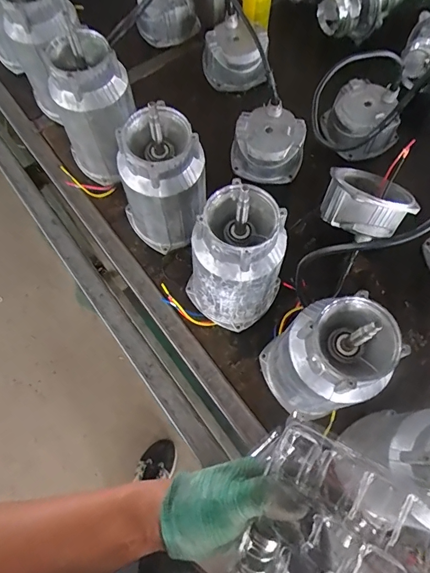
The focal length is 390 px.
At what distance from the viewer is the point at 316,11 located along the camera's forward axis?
81.5 centimetres

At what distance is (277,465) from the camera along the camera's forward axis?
324mm

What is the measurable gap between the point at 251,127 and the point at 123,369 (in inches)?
43.81

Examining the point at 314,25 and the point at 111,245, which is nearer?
the point at 111,245

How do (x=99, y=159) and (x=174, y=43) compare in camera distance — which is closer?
(x=99, y=159)

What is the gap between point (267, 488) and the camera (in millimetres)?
292

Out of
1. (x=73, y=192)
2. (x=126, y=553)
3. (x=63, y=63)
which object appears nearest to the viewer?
(x=126, y=553)

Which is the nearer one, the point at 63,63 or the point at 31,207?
the point at 63,63

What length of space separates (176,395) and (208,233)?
0.910 ft

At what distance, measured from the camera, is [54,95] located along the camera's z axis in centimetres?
58.4

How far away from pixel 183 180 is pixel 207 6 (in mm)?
563

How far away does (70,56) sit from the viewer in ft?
1.887

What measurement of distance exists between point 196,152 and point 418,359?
458 millimetres

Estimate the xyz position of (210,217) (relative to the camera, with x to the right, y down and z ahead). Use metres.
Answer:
(-0.006, -0.084, 0.479)

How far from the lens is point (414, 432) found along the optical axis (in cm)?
40.4

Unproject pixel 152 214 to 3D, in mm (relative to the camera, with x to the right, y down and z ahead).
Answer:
(-91, -106, 572)

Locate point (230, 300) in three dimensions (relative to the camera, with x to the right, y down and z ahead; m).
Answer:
(0.022, 0.019, 0.540)

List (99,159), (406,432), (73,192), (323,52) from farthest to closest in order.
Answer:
1. (323,52)
2. (73,192)
3. (99,159)
4. (406,432)

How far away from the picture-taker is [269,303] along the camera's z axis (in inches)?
24.90

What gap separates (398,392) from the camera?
590 millimetres

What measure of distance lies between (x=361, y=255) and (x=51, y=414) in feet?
4.321

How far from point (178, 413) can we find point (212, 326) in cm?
14.3

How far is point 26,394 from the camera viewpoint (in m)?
1.471
